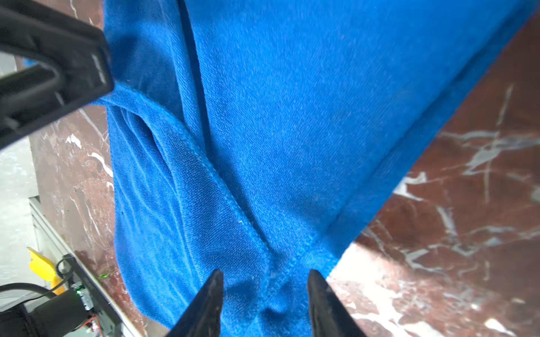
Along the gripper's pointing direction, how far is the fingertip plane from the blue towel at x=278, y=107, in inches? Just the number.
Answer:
2.0
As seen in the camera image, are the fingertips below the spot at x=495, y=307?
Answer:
no
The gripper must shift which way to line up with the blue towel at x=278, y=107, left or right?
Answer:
right
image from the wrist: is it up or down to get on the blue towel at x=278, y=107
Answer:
up
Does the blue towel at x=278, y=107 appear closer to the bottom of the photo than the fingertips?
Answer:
no
